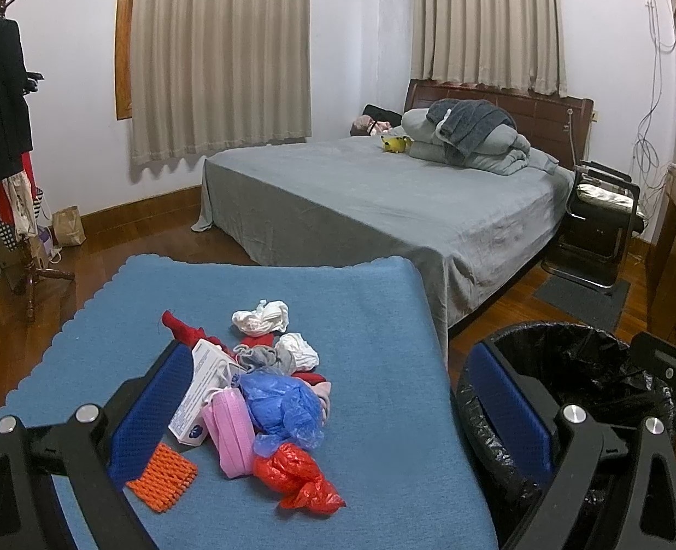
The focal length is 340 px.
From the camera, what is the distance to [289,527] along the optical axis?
0.770 feet

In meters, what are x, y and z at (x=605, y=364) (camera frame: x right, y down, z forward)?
(0.428, 0.153, 0.397)

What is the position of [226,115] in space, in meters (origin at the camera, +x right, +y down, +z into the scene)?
(-0.865, -1.221, 2.293)

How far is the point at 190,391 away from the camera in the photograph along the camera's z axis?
30.5 centimetres

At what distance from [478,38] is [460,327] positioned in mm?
2470

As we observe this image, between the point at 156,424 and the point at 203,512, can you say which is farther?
the point at 203,512

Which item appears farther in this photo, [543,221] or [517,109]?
[517,109]

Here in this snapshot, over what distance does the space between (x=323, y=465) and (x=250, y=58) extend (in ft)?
9.021

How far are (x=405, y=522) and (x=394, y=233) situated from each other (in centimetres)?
81.2

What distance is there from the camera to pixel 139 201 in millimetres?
2146

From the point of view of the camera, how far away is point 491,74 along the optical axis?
223.1 centimetres

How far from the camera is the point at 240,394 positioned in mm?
298

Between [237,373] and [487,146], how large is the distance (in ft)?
5.888

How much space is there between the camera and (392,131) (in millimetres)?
2527

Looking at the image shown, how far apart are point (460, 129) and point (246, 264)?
1.355 m

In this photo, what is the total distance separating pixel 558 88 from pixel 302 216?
2.254m

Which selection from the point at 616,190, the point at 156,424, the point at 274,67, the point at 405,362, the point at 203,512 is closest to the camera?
the point at 156,424

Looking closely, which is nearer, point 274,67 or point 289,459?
point 289,459

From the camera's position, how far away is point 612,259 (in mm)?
1663

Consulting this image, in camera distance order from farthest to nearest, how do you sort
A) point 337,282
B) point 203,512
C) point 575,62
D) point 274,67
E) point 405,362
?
point 274,67 → point 575,62 → point 337,282 → point 405,362 → point 203,512

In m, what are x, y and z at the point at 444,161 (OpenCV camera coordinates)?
(0.636, -0.669, 1.853)

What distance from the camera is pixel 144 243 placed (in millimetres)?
1914

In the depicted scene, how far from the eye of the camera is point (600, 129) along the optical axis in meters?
1.771
